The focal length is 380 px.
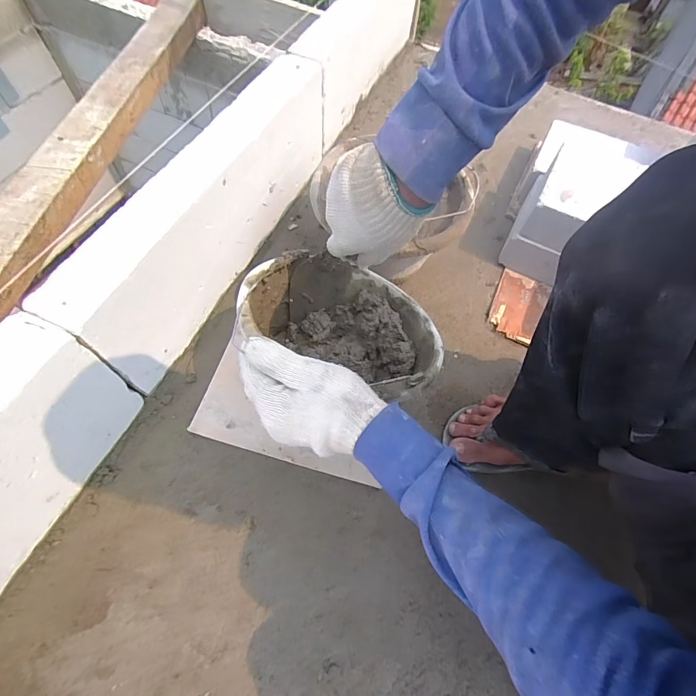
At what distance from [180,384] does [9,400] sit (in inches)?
9.43

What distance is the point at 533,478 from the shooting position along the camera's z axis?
549 mm

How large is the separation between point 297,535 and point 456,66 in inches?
21.08

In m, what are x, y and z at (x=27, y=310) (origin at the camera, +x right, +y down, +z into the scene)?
(-0.338, -0.040, 0.398)

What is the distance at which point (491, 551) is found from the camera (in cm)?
26.4

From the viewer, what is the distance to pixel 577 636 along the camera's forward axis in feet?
0.738

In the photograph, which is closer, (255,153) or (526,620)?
(526,620)

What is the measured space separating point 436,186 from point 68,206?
854 mm

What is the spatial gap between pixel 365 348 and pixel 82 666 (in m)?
0.496

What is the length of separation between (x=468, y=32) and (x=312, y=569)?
1.881 ft

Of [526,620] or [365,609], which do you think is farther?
[365,609]

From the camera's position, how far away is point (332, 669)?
44.8cm

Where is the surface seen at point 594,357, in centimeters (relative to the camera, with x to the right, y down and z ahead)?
(16.8, 0.6, 25.8)

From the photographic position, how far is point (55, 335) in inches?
15.39

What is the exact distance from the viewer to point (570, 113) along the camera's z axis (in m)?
1.009

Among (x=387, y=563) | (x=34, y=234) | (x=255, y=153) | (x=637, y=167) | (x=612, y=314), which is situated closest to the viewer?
(x=612, y=314)

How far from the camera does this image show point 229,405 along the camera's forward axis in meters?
0.574

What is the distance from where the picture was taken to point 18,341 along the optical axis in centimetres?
38.3

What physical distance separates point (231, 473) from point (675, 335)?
20.41 inches

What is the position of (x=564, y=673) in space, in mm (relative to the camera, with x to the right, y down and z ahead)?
(128, 191, 222)

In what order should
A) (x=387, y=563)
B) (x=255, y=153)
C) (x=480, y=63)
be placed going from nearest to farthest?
1. (x=480, y=63)
2. (x=387, y=563)
3. (x=255, y=153)

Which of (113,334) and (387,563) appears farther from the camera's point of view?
(387,563)

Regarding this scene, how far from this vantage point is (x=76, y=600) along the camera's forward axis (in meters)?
0.459
